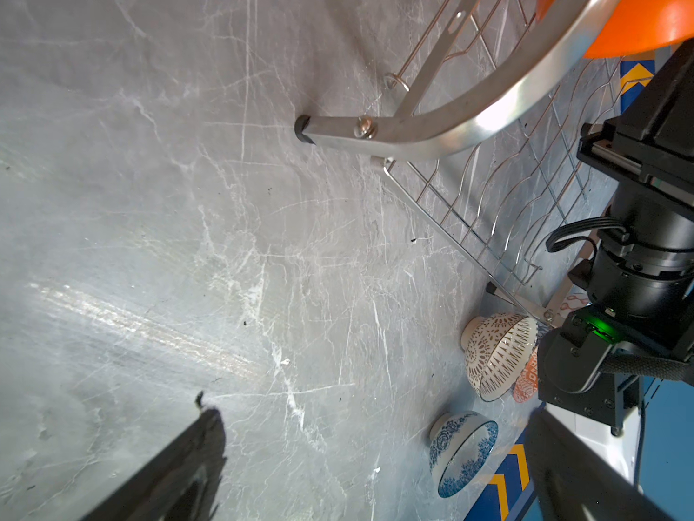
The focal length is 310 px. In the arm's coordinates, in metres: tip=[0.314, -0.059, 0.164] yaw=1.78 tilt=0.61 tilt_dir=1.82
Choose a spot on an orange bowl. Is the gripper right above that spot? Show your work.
Orange bowl: pixel (665, 12)
Going straight down, the gripper lands at: (240, 244)
Offset right in the picture ≈ 0.173 m
Offset up in the picture ≈ 0.116 m
Picture right, in the arm's axes = (cos(yaw), sin(yaw)) = (cos(1.78), sin(1.78)) = (-0.208, 0.978)
Picture up, in the arm's axes = (-sin(yaw), cos(yaw)) = (-0.978, -0.208)
Move = offset right × picture right + offset up × picture up = 0.173 × (-0.208, 0.978) + 0.116 × (-0.978, -0.208) = (-0.149, 0.145) m
Target = tip + move = (0.314, -0.059) + (-0.149, 0.145) = (0.165, 0.086) m
Length of the move = √((-0.149)² + 0.145²) = 0.208 m
Lined up (within 0.02 m)? 0.208 ≥ 0.02, so no
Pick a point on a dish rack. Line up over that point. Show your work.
Dish rack: pixel (498, 192)
Going straight down, the gripper lands at: (240, 244)
Offset right in the picture ≈ 0.274 m
Offset up in the picture ≈ -0.011 m (measured parallel to the ground, though from here the point appears above the landing spot)
Picture right, in the arm's axes = (cos(yaw), sin(yaw)) = (cos(1.78), sin(1.78)) = (-0.208, 0.978)
Picture up, in the arm's axes = (-sin(yaw), cos(yaw)) = (-0.978, -0.208)
Move = offset right × picture right + offset up × picture up = 0.274 × (-0.208, 0.978) + (-0.011) × (-0.978, -0.208) = (-0.046, 0.270) m
Target = tip + move = (0.314, -0.059) + (-0.046, 0.270) = (0.268, 0.211) m
Length of the move = √((-0.046)² + 0.270²) = 0.274 m
Already lined up (within 0.02 m)? 0.274 ≥ 0.02, so no
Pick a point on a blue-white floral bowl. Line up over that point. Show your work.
Blue-white floral bowl: pixel (464, 433)
Going straight down, the gripper lands at: (240, 244)
Offset right in the picture ≈ 0.216 m
Offset up in the picture ≈ -0.293 m
Picture right, in the arm's axes = (cos(yaw), sin(yaw)) = (cos(1.78), sin(1.78)) = (-0.208, 0.978)
Picture up, in the arm's axes = (-sin(yaw), cos(yaw)) = (-0.978, -0.208)
Move = offset right × picture right + offset up × picture up = 0.216 × (-0.208, 0.978) + (-0.293) × (-0.978, -0.208) = (0.242, 0.272) m
Target = tip + move = (0.314, -0.059) + (0.242, 0.272) = (0.556, 0.213) m
Length of the move = √(0.242² + 0.272²) = 0.364 m
Already lined up (within 0.02 m)? 0.364 ≥ 0.02, so no
